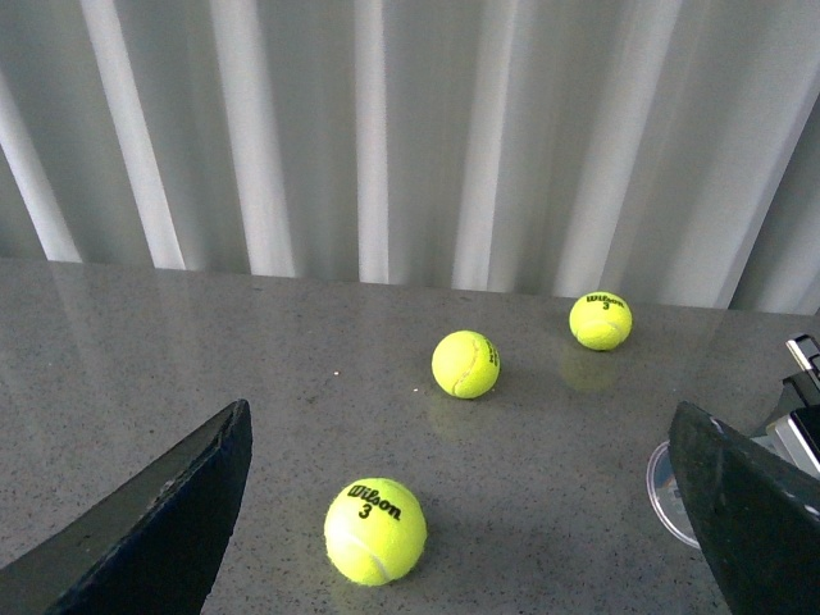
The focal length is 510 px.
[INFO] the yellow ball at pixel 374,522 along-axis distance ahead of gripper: 14 centimeters
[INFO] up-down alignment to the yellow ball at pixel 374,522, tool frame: down by 20 centimeters
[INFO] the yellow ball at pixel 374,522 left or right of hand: left
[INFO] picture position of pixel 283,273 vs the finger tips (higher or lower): higher
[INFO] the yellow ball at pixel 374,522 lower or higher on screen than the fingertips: lower
